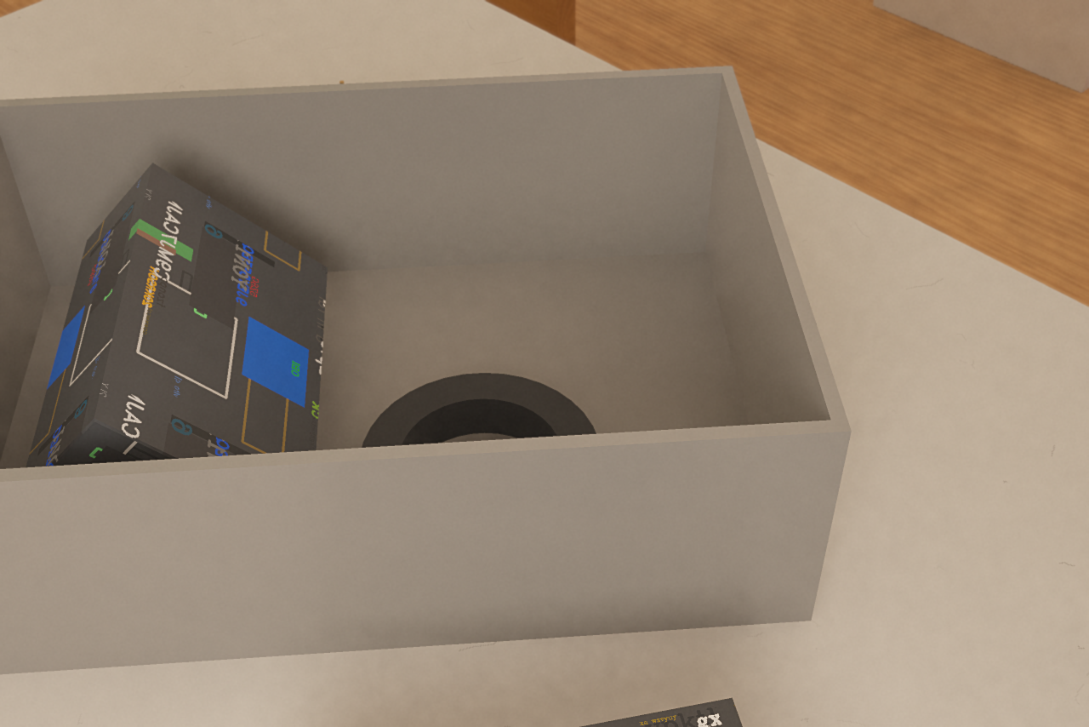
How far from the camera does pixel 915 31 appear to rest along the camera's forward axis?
2559 mm

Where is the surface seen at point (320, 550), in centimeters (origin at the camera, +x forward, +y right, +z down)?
(54.2, -8.9, 7.4)

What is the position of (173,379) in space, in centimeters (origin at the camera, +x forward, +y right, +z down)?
(57.3, -15.5, 0.7)

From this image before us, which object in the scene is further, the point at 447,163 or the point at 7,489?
the point at 447,163

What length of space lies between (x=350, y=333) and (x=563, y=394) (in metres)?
0.123

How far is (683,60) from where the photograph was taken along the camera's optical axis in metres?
2.489

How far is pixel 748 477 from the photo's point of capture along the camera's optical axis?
1.742 feet

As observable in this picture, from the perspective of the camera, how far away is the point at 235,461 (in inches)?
20.00

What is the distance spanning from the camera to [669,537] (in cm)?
55.3

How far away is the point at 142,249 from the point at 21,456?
0.450ft

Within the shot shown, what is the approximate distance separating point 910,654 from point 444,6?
602 mm

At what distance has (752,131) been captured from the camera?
2.171ft

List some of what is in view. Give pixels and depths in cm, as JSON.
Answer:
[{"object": "box", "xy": [184, 337], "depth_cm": 59.4}]

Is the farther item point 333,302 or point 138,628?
point 333,302

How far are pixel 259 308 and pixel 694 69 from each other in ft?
0.828

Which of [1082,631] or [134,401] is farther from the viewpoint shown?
[1082,631]

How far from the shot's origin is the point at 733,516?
1.793 feet

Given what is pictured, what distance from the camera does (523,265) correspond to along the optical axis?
773 millimetres
